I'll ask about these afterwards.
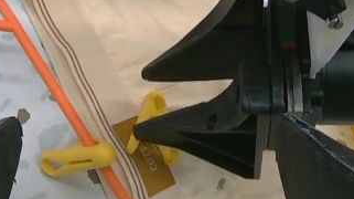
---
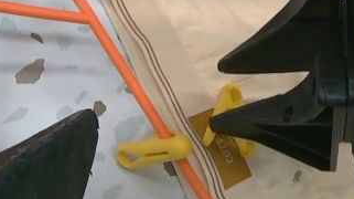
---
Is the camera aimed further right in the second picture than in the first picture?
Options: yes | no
no

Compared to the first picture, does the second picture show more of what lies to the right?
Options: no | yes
no

